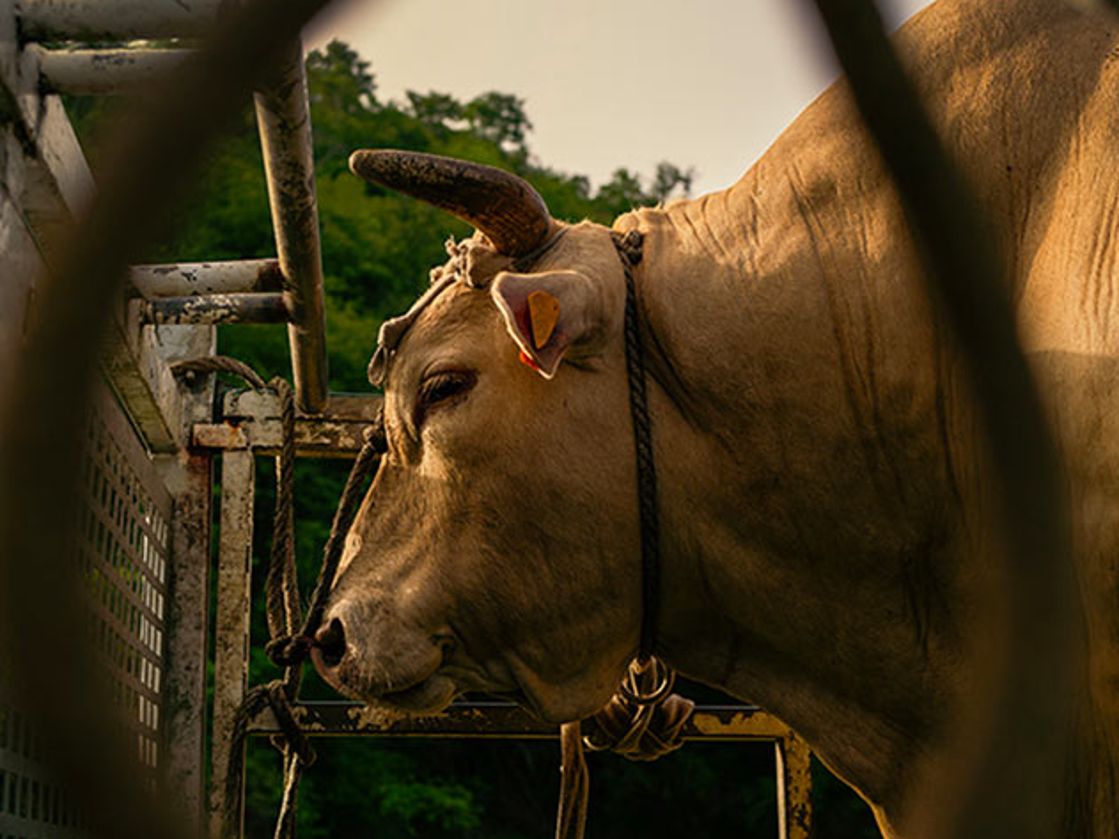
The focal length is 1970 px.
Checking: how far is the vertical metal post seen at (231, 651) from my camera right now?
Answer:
about 230.4 centimetres
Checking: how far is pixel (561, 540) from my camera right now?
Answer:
about 187.5 centimetres
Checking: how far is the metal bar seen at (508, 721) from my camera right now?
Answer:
about 229.7 centimetres
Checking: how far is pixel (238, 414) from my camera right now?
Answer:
about 234.5 centimetres
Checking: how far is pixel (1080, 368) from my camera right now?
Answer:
about 163.0 centimetres
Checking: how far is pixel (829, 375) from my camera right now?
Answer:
about 185.0 centimetres
